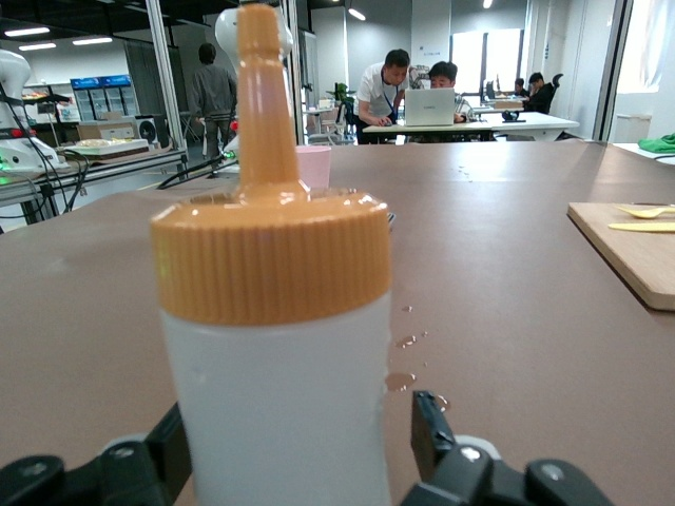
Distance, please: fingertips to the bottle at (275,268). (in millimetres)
98
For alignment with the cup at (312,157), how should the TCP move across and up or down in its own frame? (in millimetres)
21 left, 142 up
